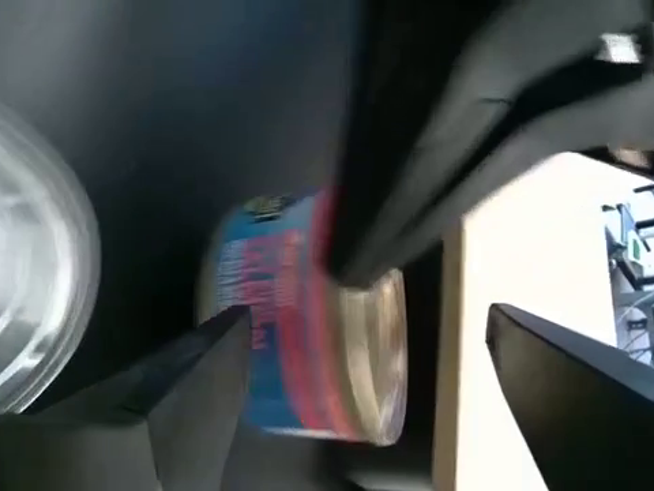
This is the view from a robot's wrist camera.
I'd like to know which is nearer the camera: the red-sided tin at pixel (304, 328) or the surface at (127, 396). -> the surface at (127, 396)
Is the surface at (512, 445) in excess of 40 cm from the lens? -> no
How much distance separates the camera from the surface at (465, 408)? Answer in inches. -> 7.4 in
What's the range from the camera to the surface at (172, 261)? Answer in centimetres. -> 16.0 cm
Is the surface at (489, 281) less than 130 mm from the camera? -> no
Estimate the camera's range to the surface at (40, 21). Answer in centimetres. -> 14.8 cm
